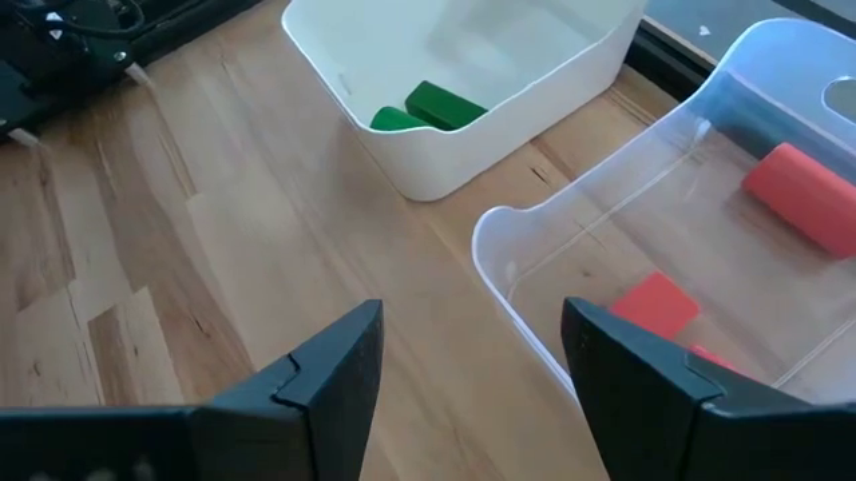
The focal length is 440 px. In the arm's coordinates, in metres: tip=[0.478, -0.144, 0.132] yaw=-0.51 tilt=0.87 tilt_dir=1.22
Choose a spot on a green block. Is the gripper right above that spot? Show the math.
Green block: at (447, 111)
Spot straight below the gripper: (504, 400)
Error right in the image: about -0.024 m
Error up in the image: about 0.180 m
Image right, in the arm's axes = (cos(yaw), sin(yaw)) = (cos(-0.51), sin(-0.51)) = (0.873, -0.488)
Image up, in the arm's axes = (-sin(yaw), cos(yaw)) = (0.488, 0.873)
Move = error right * image right + error up * image up = -0.024 * (0.873, -0.488) + 0.180 * (0.488, 0.873) = (0.067, 0.169) m
New position = tip + move = (0.478, -0.144) + (0.067, 0.169) = (0.545, 0.025) m
Length of the move = sqrt(0.067^2 + 0.169^2) = 0.182 m
Lined up (within 0.02 m)? 0.182 >= 0.02, so no
